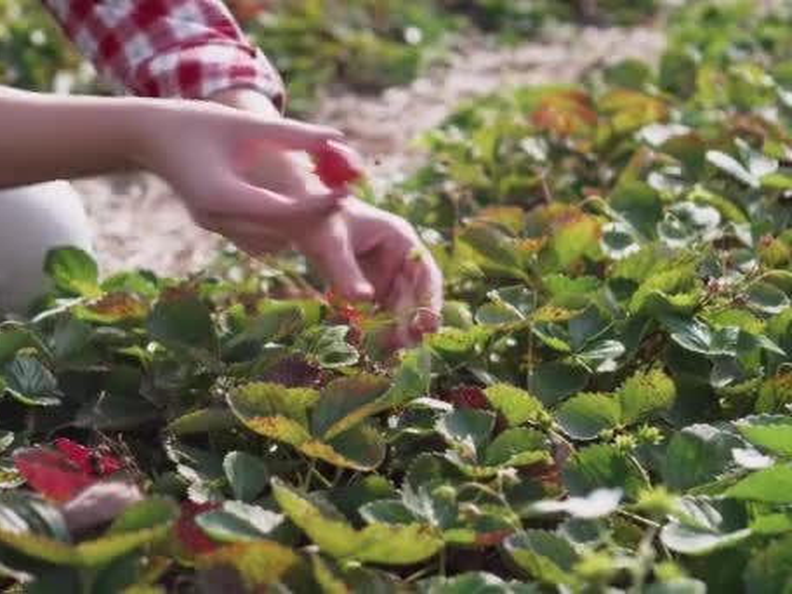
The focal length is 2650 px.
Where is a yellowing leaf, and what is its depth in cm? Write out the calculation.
Pixel: (358, 539)
Edges: (275, 499), (433, 554)
Apparent size = √((433 - 275)² + (554 - 499)²) = 167 px
Actual size ≈ 8.5 cm
Depth = focal length · actual size / apparent size = 2650 · 8.5 / 167 = 134.9 cm
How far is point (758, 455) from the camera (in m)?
1.451
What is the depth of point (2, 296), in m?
1.968
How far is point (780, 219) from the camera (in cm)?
191.6
